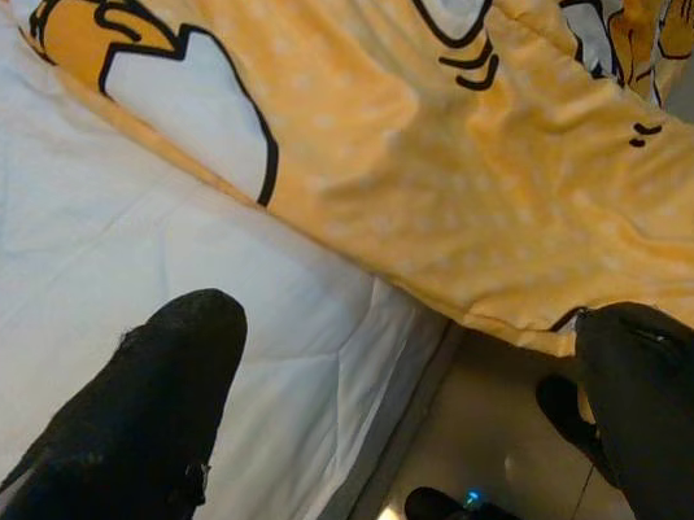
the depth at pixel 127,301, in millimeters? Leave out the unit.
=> 297
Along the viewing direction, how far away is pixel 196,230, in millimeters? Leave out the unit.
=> 314
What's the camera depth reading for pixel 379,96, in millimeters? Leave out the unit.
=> 313
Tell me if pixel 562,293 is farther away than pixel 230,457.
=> Yes
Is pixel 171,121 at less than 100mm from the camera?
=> No
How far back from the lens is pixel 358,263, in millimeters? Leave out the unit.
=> 320
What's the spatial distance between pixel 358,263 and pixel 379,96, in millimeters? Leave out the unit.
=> 99
